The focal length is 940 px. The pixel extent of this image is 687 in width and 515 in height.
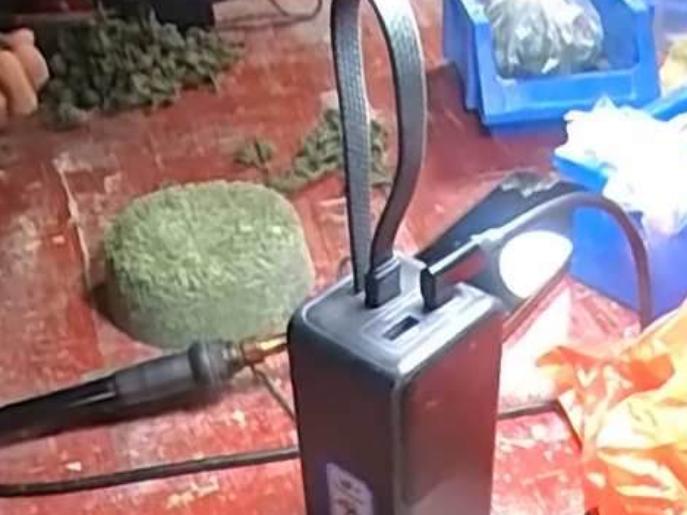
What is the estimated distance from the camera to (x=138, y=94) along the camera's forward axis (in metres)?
0.780

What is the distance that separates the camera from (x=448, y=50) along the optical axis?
31.84 inches

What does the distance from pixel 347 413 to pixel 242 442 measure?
0.496 ft

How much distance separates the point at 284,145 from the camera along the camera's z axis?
0.692m

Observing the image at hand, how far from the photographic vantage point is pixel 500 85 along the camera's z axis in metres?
0.669

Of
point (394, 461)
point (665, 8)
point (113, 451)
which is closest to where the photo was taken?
point (394, 461)

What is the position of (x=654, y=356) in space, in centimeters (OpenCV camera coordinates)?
(12.6, 4.0, 37.2)

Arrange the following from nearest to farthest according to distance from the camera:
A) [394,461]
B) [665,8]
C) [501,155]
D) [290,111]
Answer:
[394,461] → [501,155] → [290,111] → [665,8]

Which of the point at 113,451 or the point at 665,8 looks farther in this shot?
the point at 665,8

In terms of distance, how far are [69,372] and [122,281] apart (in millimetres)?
53

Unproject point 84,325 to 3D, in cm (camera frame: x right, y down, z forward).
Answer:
(-14.2, 3.8, 51.9)

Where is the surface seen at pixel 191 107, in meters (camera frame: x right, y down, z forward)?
(-0.121, -0.119, 0.761)

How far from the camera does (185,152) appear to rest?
0.701 meters

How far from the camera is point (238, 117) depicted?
0.756m

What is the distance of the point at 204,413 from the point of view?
0.450 metres

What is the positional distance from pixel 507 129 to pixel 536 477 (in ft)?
1.092

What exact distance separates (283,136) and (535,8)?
20.8 cm

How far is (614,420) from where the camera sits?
1.041 feet

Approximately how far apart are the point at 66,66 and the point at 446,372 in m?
0.563

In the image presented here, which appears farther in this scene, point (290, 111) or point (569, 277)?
point (290, 111)

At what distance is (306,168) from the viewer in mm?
660

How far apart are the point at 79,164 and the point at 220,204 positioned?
0.190 m
